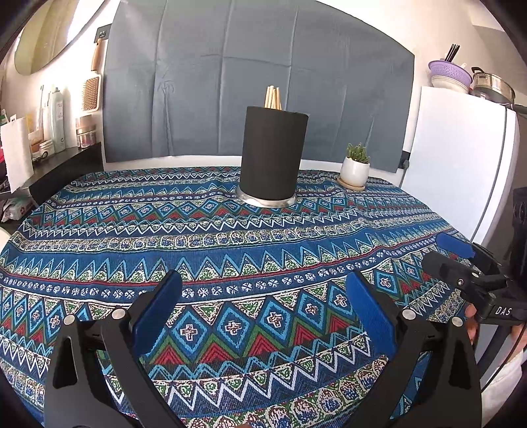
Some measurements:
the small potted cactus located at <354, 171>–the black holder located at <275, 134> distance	28.4 centimeters.
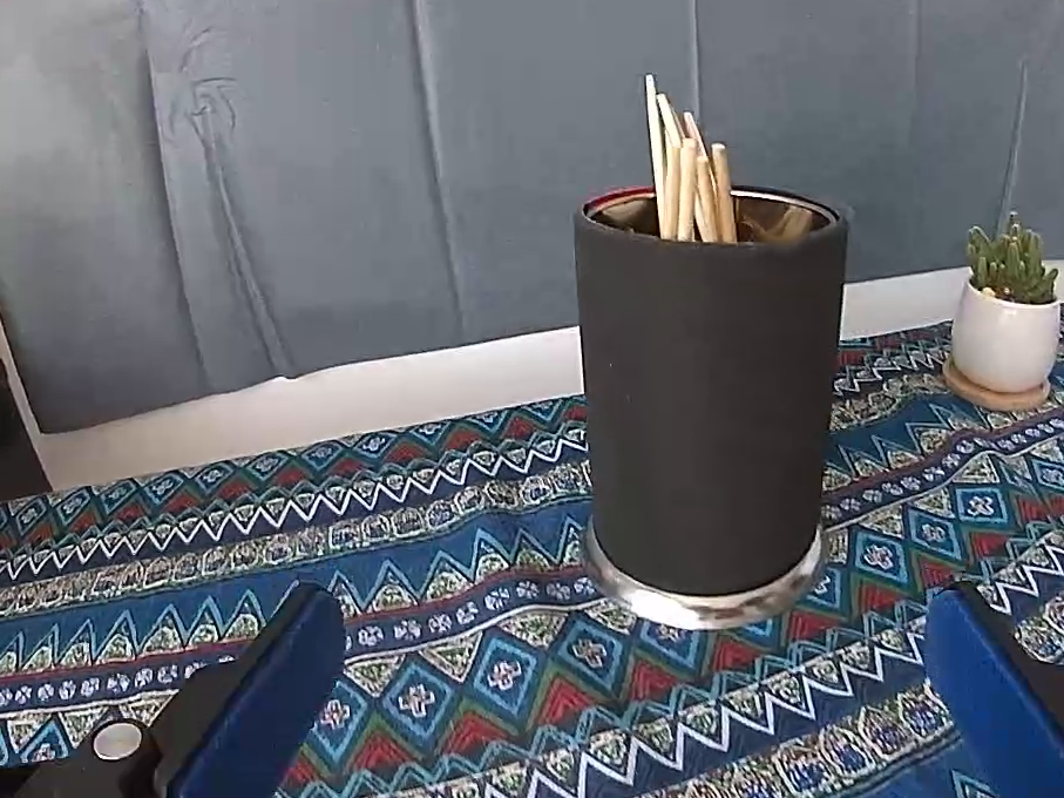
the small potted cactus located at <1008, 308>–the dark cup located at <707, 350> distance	28.2 centimeters.
